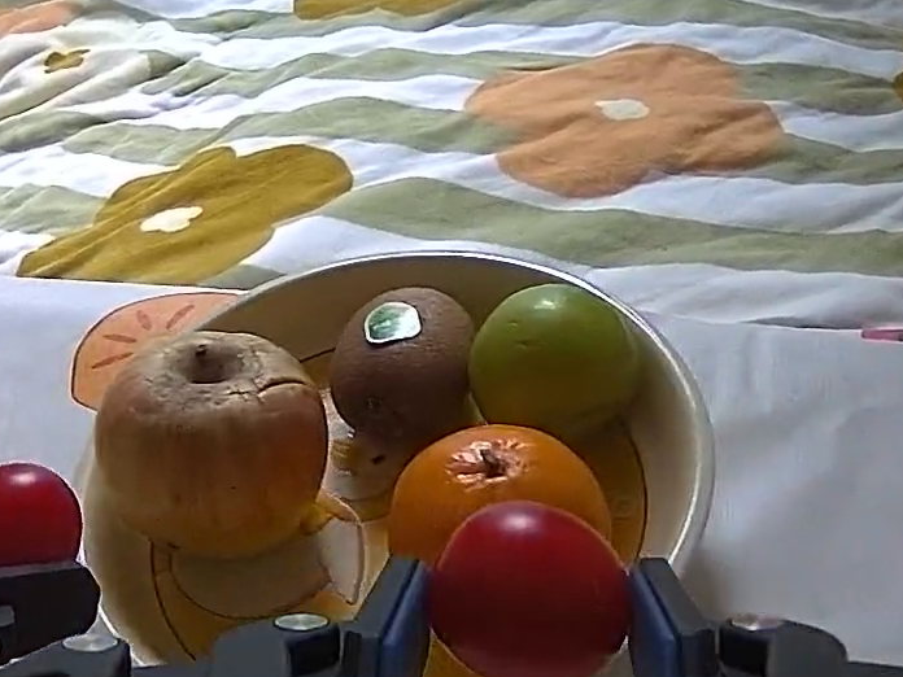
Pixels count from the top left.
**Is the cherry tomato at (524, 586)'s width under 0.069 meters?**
Yep

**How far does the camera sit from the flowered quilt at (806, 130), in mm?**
Roughly 830 millimeters

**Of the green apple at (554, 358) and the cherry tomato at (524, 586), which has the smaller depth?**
The cherry tomato

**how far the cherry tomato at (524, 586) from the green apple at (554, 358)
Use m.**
Roughly 0.166 meters

